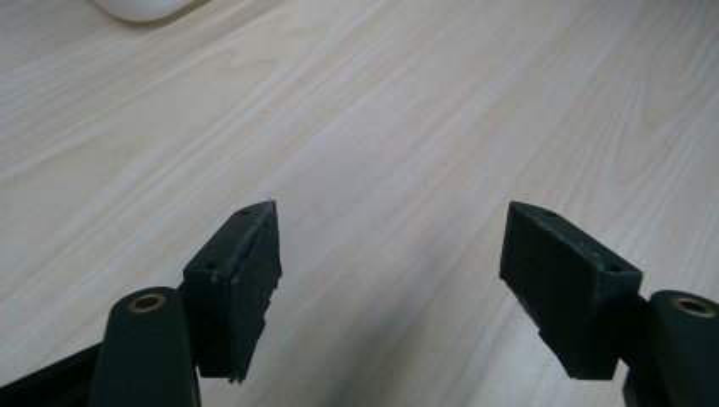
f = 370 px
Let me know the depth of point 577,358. 72 mm.
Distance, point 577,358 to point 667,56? 227 mm.
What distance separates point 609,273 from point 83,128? 198 mm.
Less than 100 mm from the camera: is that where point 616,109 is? No.
